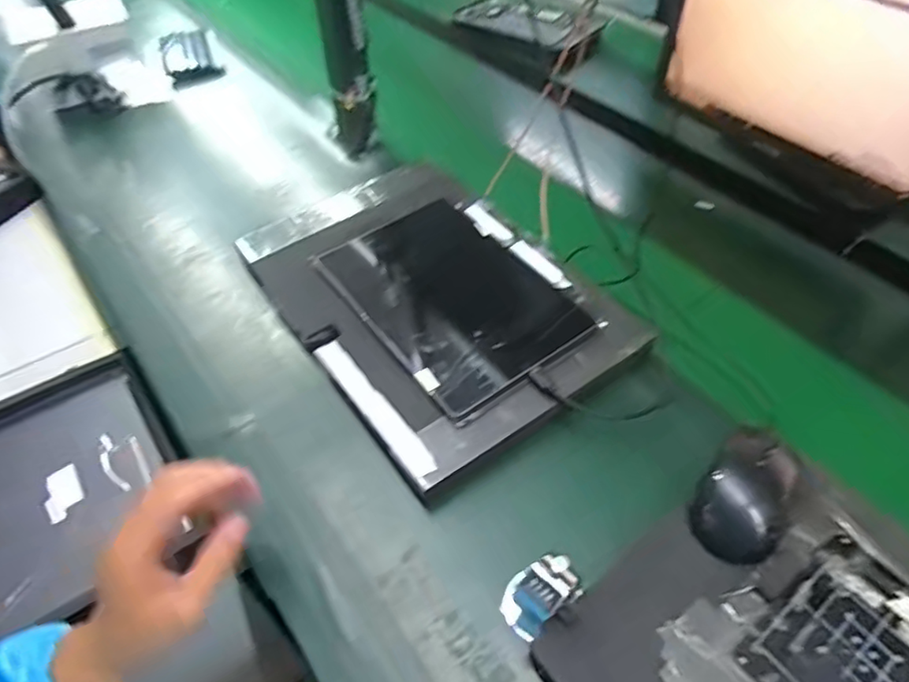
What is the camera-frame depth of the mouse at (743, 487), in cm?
44.8
